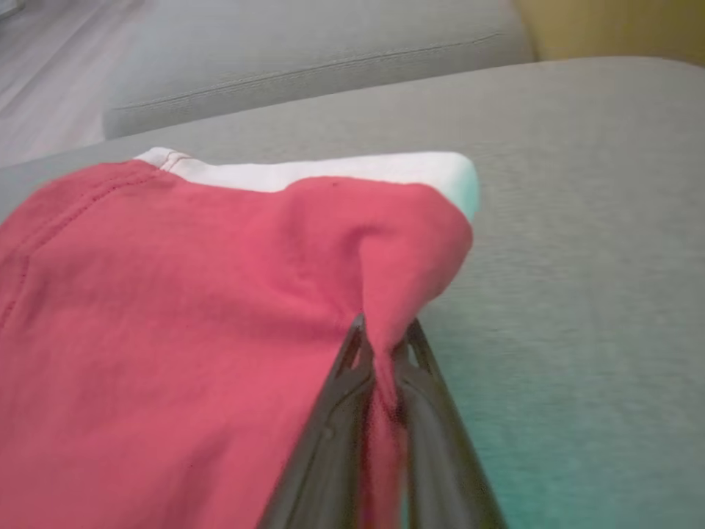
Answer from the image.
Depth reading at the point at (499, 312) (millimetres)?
148 mm
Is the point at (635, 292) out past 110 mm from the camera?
Yes
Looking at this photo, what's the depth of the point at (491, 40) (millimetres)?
407 mm
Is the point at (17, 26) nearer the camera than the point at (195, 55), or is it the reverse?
The point at (195, 55)
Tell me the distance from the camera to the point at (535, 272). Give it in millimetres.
157 mm
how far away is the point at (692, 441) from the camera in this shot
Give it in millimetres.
108 mm
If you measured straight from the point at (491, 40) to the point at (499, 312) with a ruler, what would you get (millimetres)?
386 mm
